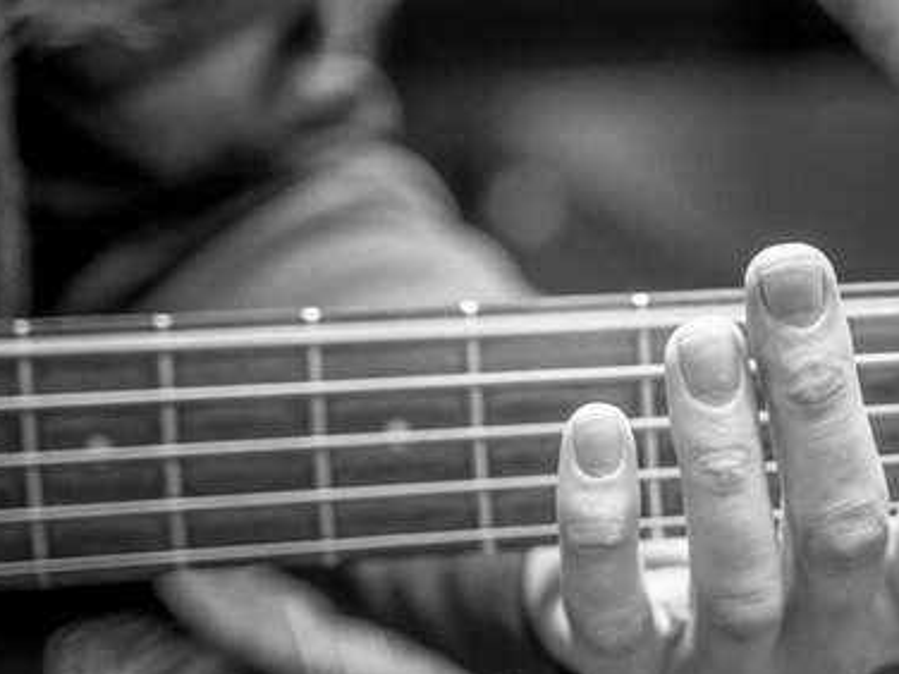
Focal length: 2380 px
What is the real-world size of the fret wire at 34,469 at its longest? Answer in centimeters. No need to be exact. 6 centimeters or so.
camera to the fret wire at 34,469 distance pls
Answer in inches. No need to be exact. Depth: 21 inches.
